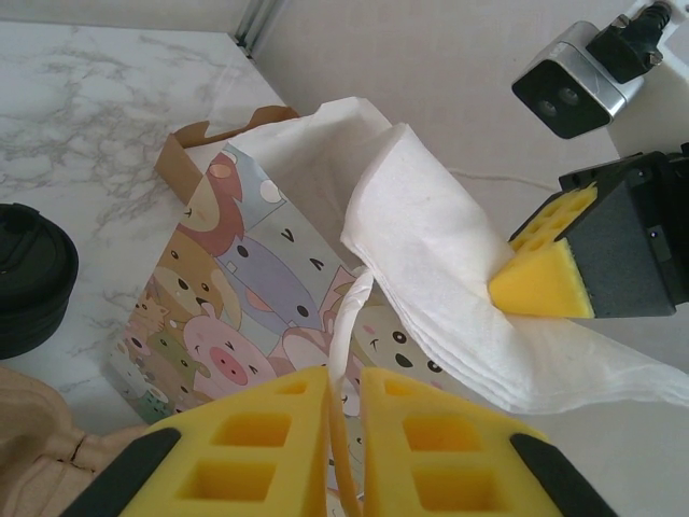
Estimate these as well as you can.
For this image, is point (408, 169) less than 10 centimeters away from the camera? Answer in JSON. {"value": false}
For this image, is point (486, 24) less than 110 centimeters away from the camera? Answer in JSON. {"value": true}
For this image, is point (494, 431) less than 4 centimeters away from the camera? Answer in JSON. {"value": false}
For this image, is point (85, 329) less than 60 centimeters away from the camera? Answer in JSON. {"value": true}
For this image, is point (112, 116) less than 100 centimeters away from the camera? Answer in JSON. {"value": true}
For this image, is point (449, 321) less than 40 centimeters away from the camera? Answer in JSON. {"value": true}
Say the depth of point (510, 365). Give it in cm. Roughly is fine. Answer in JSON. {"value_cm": 15}
